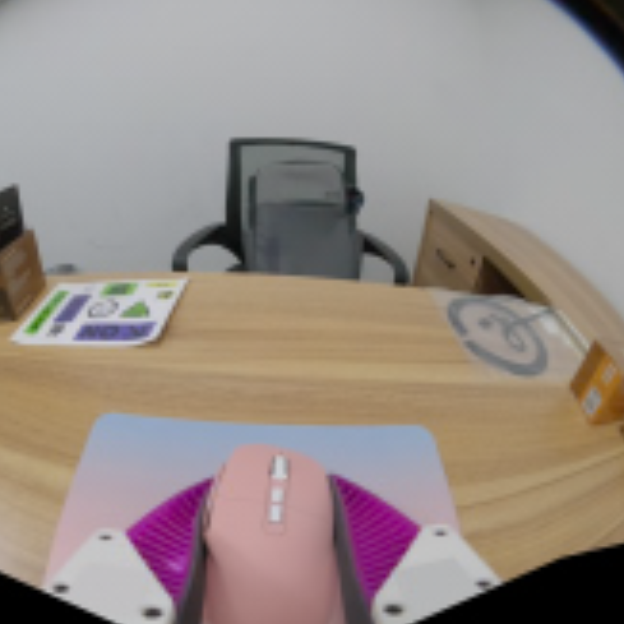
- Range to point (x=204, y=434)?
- 21.5 centimetres
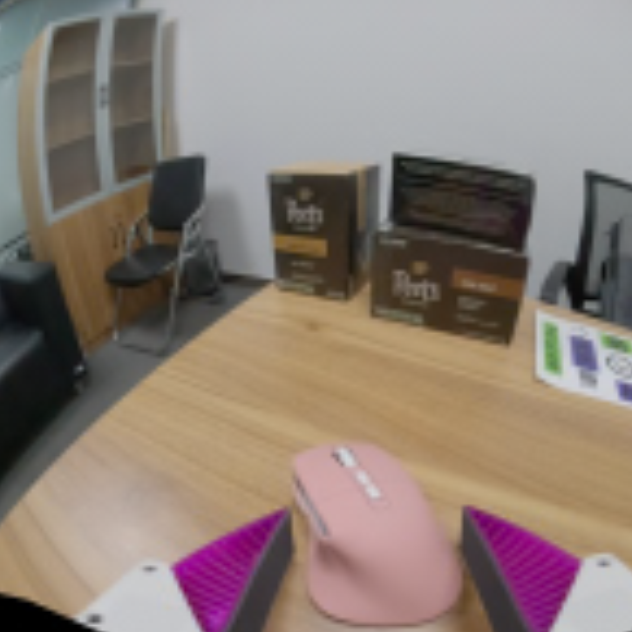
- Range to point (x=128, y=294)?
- 196.9 centimetres
